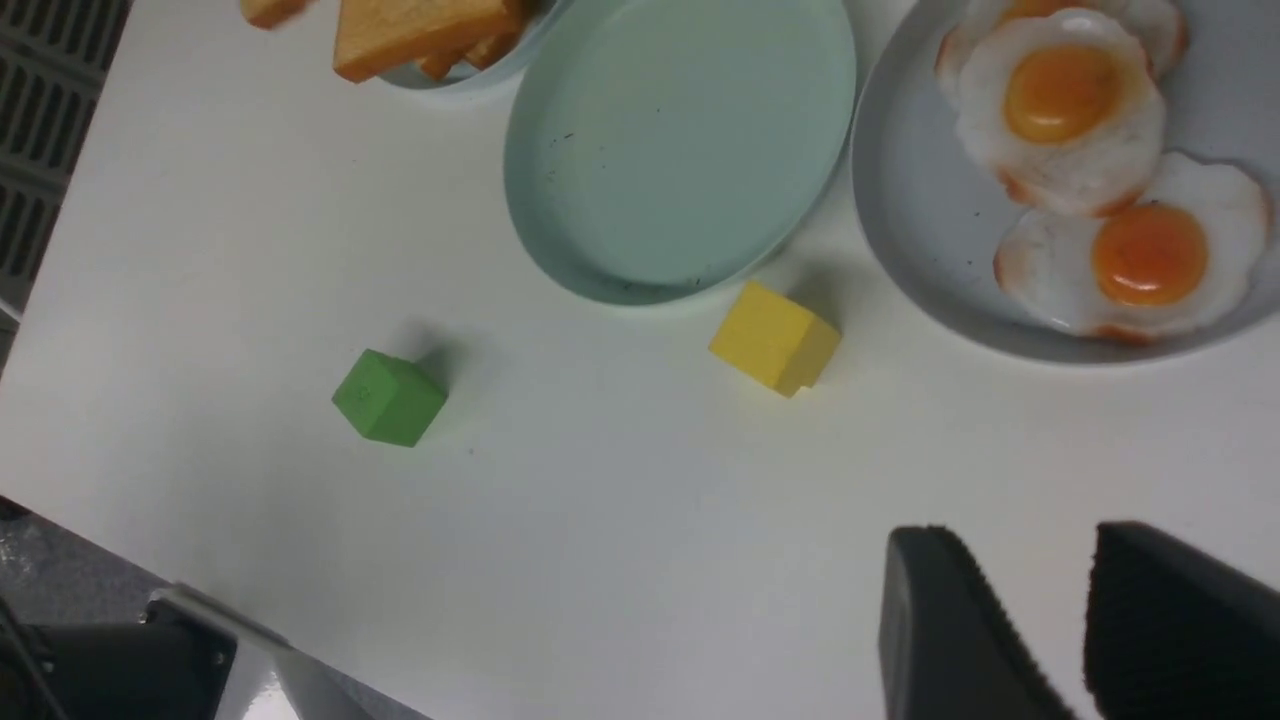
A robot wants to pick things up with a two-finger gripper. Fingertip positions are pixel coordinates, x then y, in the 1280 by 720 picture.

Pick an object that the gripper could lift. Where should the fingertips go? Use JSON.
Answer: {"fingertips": [[739, 430], [832, 265]]}

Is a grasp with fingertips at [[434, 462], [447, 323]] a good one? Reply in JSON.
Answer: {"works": false, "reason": "slips"}

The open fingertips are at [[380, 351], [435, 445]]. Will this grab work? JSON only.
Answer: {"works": true}

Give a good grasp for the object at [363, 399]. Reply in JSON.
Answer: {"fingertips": [[380, 453], [428, 350]]}

